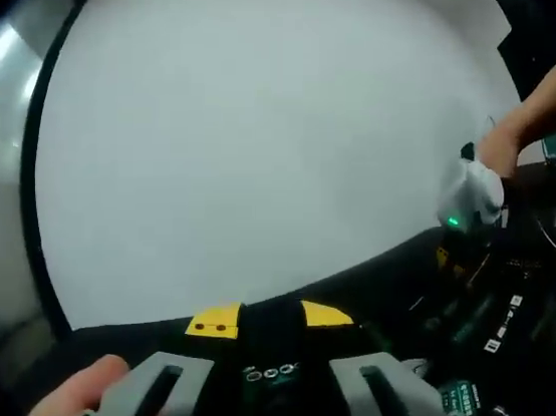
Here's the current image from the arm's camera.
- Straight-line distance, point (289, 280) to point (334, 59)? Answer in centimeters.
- 65.3 centimeters
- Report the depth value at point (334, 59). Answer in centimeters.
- 52.9 centimeters
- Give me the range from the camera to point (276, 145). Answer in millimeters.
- 482 millimeters
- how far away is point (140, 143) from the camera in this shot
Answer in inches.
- 16.1 inches
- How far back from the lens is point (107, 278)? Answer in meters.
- 0.379 meters
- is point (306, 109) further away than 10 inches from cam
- yes
